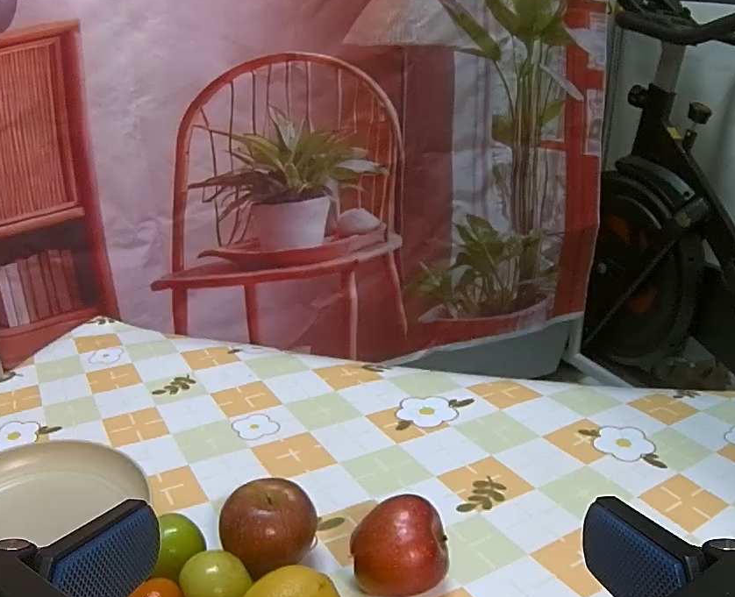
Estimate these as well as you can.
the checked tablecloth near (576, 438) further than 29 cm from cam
Yes.
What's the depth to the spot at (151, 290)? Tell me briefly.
Roughly 103 cm.
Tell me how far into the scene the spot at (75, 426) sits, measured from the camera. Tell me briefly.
57 cm, roughly.
